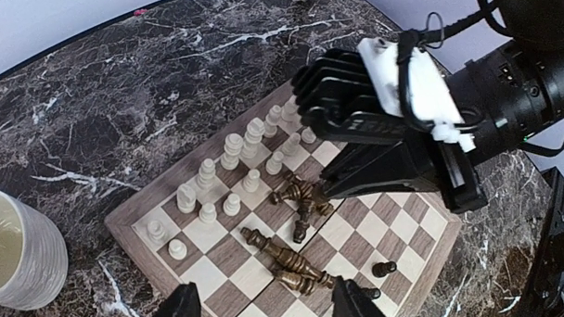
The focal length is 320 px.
Query: How far from the camera would you say the ribbed cream mug is, in m? Roughly is fine.
Result: Roughly 0.23 metres.
Query: How far from the camera would you say the board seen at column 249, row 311 is, in m? Roughly is fine.
Result: Roughly 0.24 metres.
Query: How far from the camera would you say the marble seen at column 78, row 129 is, in m? Roughly is fine.
Result: Roughly 0.33 metres.
Query: Sideways distance, fingertips to the ribbed cream mug, in m? Roughly is fine.
Result: Left by 0.24 metres.
Query: The board relative to the end effector axis, up/down, as seen from the wrist camera, in m? Roughly is fine.
Result: Down by 0.15 metres.
Query: Is the board left or right of the gripper, and by how much, in m? Roughly is fine.
Result: Left by 0.01 metres.
